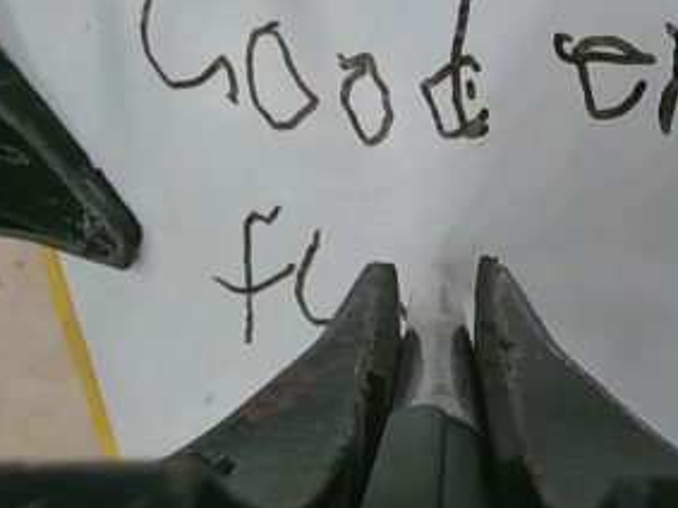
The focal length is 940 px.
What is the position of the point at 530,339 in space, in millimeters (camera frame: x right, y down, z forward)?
(23, 10, 113)

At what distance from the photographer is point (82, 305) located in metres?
0.285

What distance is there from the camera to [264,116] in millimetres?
219

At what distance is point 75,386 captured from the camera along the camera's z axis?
0.373 m

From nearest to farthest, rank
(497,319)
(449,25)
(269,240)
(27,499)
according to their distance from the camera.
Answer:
(27,499), (497,319), (449,25), (269,240)

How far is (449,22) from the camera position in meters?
0.184

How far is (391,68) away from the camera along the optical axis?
196 millimetres

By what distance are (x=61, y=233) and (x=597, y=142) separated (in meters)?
0.148

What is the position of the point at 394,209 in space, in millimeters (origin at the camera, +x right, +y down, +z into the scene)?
(13, -10, 217)

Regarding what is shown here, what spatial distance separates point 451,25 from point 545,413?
0.113 metres

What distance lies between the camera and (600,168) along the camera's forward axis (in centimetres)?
18.5

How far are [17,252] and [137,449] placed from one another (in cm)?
13.0

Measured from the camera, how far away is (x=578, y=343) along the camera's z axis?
205 millimetres

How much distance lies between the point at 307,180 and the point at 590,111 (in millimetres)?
72

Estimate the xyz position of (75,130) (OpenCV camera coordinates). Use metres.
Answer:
(-0.067, -0.032, 0.250)

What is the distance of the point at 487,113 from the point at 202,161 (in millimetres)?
78

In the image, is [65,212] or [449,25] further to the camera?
[65,212]

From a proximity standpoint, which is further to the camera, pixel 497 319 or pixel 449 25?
pixel 449 25

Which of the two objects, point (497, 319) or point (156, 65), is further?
point (156, 65)

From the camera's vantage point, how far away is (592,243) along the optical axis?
7.65 inches

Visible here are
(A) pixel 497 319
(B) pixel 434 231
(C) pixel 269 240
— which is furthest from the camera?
(C) pixel 269 240

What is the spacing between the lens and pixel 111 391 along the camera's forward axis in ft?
0.986

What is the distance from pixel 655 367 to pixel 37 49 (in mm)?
168
